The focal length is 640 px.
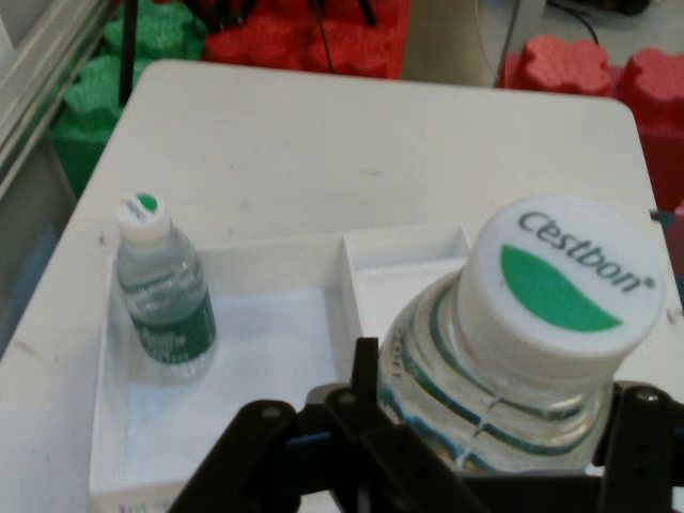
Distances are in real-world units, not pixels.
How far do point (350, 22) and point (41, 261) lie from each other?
60.2 cm

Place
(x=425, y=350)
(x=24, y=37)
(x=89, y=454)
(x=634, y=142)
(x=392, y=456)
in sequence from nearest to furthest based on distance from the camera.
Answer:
(x=392, y=456)
(x=425, y=350)
(x=89, y=454)
(x=634, y=142)
(x=24, y=37)

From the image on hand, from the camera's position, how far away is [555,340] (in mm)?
111

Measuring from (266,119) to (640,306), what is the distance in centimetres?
68.1

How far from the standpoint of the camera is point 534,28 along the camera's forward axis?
134.2 centimetres

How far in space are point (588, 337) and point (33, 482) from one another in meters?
0.494

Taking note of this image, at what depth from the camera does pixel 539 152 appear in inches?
28.91

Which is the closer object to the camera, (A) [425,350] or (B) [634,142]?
(A) [425,350]

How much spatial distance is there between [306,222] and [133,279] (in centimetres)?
25.1

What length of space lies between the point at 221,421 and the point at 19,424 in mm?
160

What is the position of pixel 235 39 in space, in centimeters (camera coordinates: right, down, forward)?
(-15.4, -31.3, 93.8)

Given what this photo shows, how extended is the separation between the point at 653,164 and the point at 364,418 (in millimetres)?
956

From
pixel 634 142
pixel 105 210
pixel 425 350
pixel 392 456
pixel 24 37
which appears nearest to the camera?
pixel 392 456

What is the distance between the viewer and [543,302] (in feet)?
0.374

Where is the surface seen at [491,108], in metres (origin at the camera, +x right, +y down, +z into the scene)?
(0.178, -0.178, 0.781)

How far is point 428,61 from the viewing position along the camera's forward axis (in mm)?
1722

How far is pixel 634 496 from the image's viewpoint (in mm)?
102

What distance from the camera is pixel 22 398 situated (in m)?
0.533

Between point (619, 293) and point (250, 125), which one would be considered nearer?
point (619, 293)

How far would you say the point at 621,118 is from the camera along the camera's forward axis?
77.7 cm

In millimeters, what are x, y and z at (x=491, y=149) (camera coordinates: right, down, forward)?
(168, -121, 735)

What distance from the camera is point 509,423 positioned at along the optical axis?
131 millimetres

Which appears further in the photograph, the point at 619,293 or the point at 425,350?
the point at 425,350
